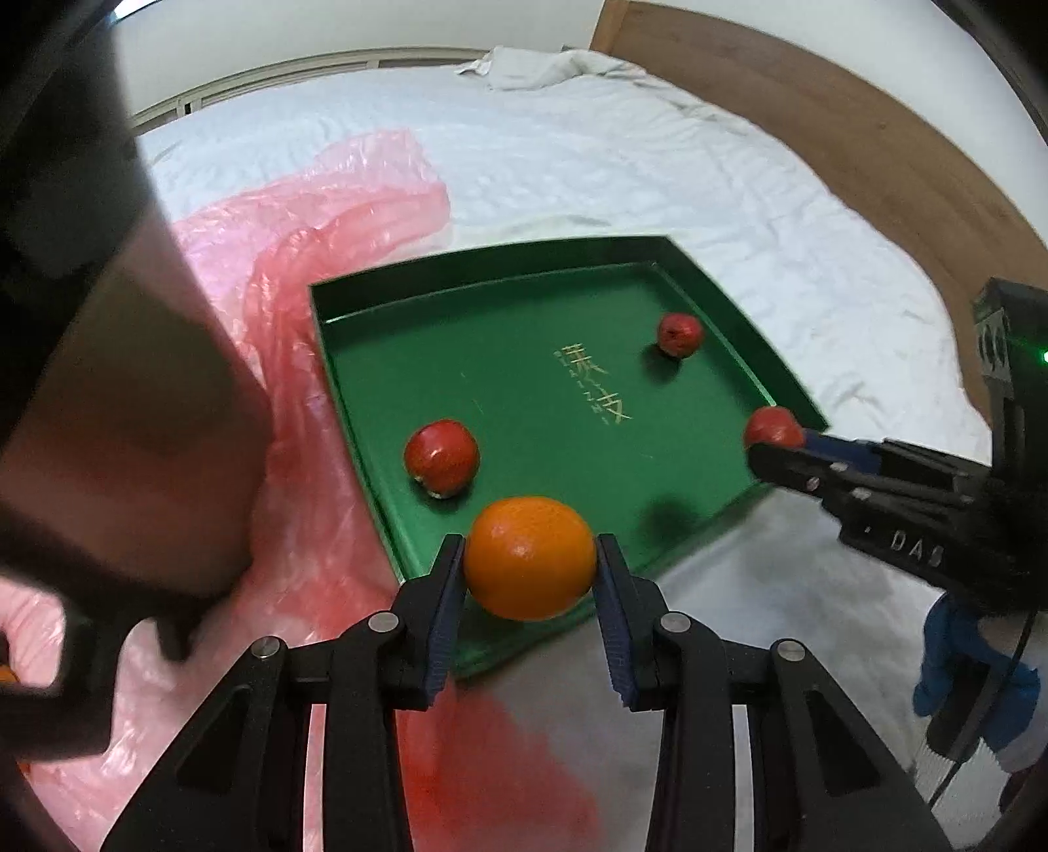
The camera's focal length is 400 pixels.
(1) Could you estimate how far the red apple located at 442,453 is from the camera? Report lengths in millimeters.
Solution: Approx. 168 millimeters.
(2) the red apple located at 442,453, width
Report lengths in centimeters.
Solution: Approx. 3.3 centimeters.
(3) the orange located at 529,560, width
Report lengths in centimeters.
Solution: Approx. 3.5 centimeters.
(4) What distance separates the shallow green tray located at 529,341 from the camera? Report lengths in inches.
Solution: Approx. 9.8 inches.
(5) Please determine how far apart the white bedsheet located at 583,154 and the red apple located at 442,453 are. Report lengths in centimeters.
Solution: Approx. 50.6 centimeters.
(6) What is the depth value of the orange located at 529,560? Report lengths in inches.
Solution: Approx. 3.7 inches.
